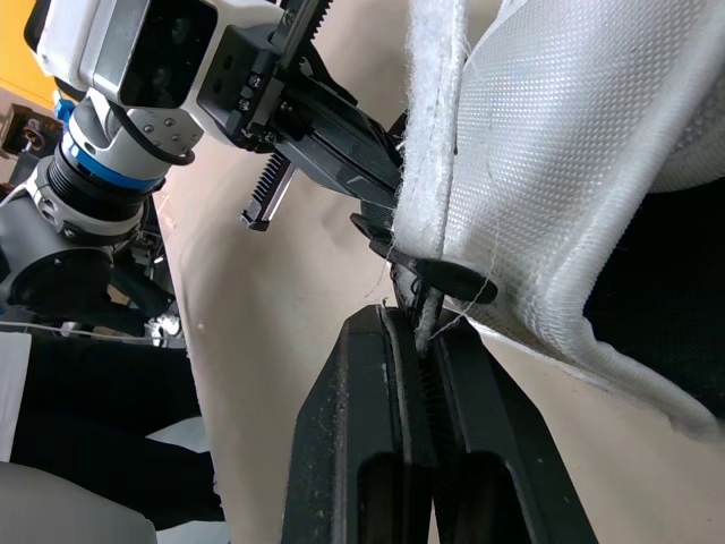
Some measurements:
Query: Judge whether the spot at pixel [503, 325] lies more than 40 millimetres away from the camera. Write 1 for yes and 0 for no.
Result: 1
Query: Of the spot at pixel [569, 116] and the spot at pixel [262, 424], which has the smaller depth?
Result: The spot at pixel [569, 116]
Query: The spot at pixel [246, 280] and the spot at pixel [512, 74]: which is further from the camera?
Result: The spot at pixel [246, 280]
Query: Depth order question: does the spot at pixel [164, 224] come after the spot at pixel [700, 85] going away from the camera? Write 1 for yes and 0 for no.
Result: 1
